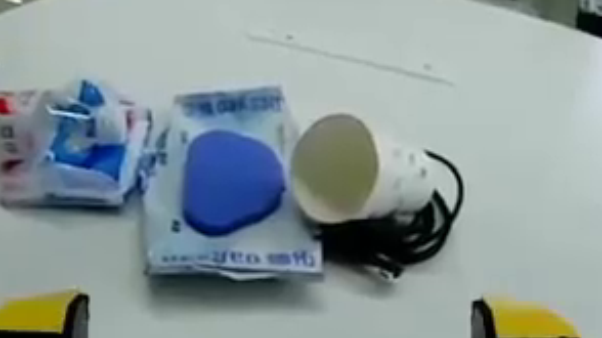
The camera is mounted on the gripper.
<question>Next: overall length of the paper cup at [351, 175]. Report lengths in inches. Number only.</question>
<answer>3.7</answer>
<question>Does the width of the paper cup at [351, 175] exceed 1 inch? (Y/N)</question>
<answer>Y</answer>
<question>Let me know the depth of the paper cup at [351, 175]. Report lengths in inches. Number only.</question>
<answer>9.9</answer>
